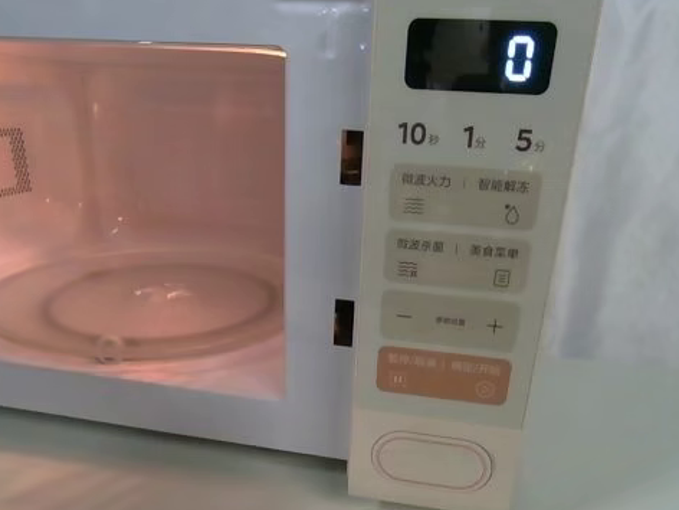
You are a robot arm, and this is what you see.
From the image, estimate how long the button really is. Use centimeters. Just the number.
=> 5.7
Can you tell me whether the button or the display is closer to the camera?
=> display
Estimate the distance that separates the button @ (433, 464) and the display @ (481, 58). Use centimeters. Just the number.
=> 17.5
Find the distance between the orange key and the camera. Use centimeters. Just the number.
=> 25.2
